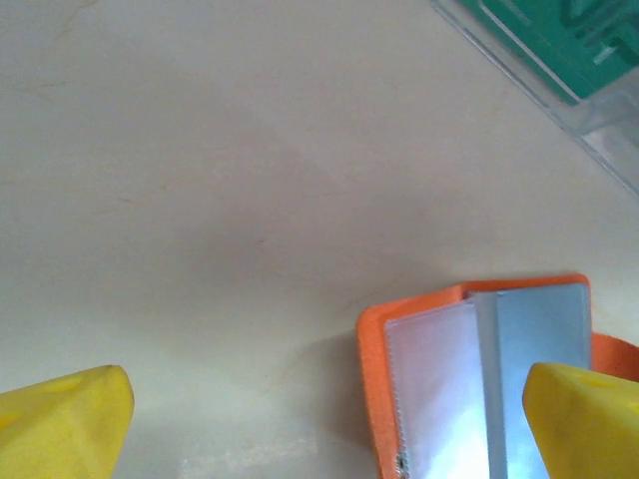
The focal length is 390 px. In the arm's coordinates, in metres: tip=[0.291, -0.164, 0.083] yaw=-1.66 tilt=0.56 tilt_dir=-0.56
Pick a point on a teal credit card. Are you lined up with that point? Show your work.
Teal credit card: pixel (580, 44)
Where the gripper would land: (280, 332)
Gap right in the picture: about 0.129 m
Gap up in the picture: about 0.122 m
Picture right, in the arm's axes = (cos(yaw), sin(yaw)) = (cos(-1.66), sin(-1.66)) = (-0.089, -0.996)
Picture up, in the arm's axes = (-sin(yaw), cos(yaw)) = (0.996, -0.089)
Move = gap right * picture right + gap up * picture up = 0.129 * (-0.089, -0.996) + 0.122 * (0.996, -0.089) = (0.110, -0.139) m
Target = tip + move = (0.291, -0.164) + (0.110, -0.139) = (0.401, -0.303) m
Length of the move = sqrt(0.110^2 + (-0.139)^2) = 0.177 m
Lined up (within 0.02 m)? 0.177 >= 0.02, so no
